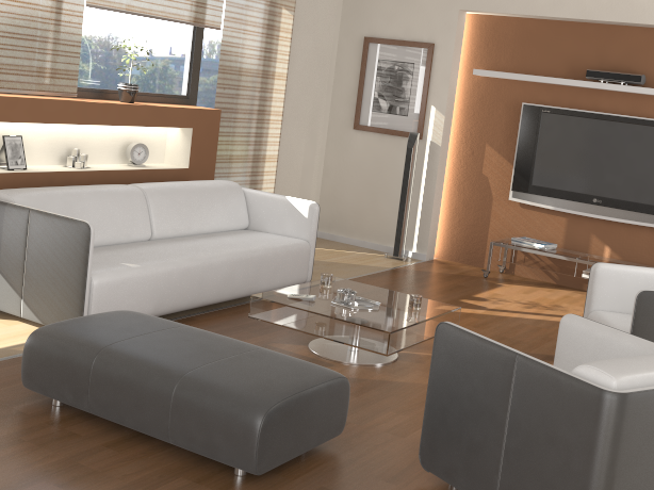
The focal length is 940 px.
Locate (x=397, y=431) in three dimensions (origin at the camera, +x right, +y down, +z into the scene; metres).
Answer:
(0.32, 0.85, 4.35)

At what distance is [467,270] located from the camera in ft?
28.0

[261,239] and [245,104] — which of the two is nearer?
[261,239]

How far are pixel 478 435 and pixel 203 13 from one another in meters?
4.75

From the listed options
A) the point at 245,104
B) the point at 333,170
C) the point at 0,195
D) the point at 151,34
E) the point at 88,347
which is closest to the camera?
the point at 88,347

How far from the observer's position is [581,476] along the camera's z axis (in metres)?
3.15

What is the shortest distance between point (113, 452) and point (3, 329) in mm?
1716

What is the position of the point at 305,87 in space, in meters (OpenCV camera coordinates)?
(-0.20, -1.46, 8.70)

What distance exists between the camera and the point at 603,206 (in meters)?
7.96

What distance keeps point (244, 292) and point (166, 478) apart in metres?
2.69

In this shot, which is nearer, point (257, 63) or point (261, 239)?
point (261, 239)

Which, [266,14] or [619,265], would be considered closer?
[619,265]

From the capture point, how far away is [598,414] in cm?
309

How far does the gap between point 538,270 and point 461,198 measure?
0.98 m

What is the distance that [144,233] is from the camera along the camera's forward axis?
20.2ft

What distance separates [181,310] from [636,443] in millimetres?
3255

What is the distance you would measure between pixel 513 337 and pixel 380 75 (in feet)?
11.2

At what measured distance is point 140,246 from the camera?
5.98 meters

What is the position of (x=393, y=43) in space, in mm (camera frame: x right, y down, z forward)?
(619, -1880, 8691)

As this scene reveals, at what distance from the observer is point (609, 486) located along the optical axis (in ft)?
10.2

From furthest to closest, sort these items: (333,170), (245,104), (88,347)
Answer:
(333,170) > (245,104) > (88,347)

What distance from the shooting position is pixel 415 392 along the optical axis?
4940mm

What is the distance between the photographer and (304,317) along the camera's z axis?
5467 mm
